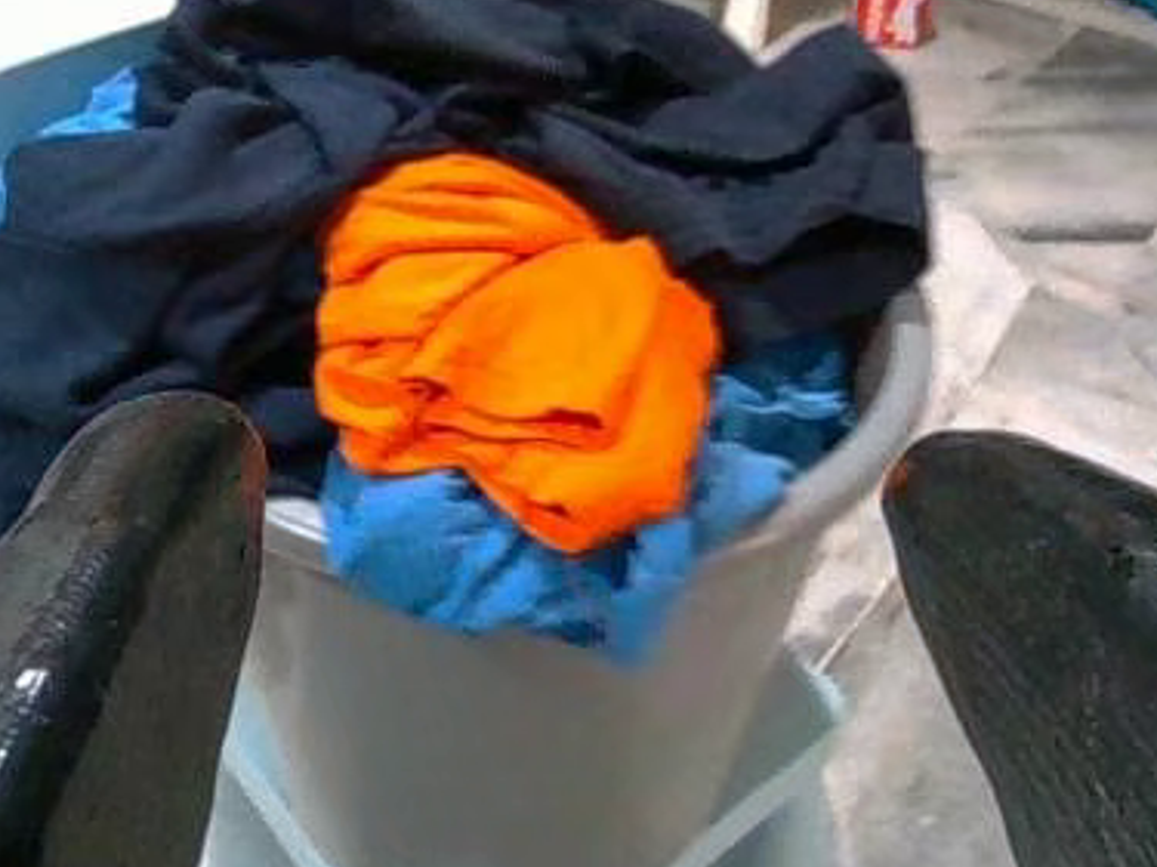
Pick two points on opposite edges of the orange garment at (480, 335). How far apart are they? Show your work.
Actual size ≈ 13.4 cm
Opposite edges: (328, 275), (701, 423)
Size in the image = sqrt((701 - 328)^2 + (423 - 275)^2) = 401 px
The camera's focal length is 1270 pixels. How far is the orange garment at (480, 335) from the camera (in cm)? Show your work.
Distance from the camera = focal length * actual size / size in the image = 1270 * 13.4 / 401 = 42.4 cm
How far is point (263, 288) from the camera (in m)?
0.42
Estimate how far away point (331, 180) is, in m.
0.43
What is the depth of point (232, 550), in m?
0.09
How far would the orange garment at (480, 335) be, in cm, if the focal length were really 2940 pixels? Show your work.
Distance from the camera = focal length * actual size / size in the image = 2940 * 13.4 / 401 = 98.2 cm
